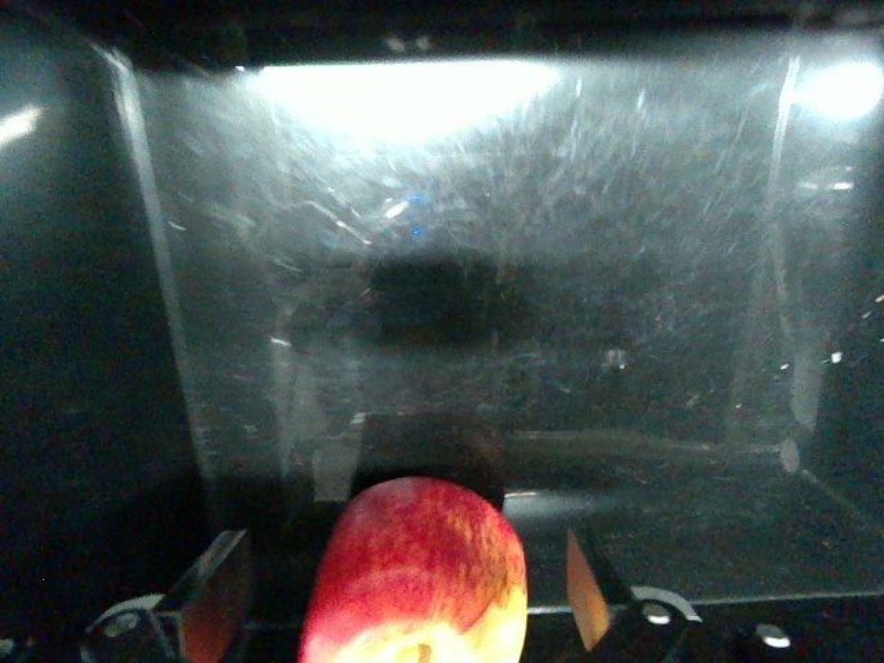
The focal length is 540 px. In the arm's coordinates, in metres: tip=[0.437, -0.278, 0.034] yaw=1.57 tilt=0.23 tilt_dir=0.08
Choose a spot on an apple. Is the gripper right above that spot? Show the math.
Apple: at (421, 583)
Spot straight below the gripper: (412, 539)
Offset right in the picture ~ 0.004 m
Offset up in the picture ~ 0.001 m
Picture right, in the arm's axes = (cos(yaw), sin(yaw)) = (cos(1.57), sin(1.57)) = (0.001, 1.000)
Picture up, in the arm's axes = (-sin(yaw), cos(yaw)) = (-1.000, 0.001)
Move = offset right * picture right + offset up * picture up = 0.004 * (0.001, 1.000) + 0.001 * (-1.000, 0.001) = (-0.001, 0.004) m
New position = tip + move = (0.437, -0.278) + (-0.001, 0.004) = (0.436, -0.274) m
Length of the move = sqrt((-0.001)**2 + 0.004**2) = 0.004 m
Lined up (within 0.02 m)? 0.004 < 0.02, so yes
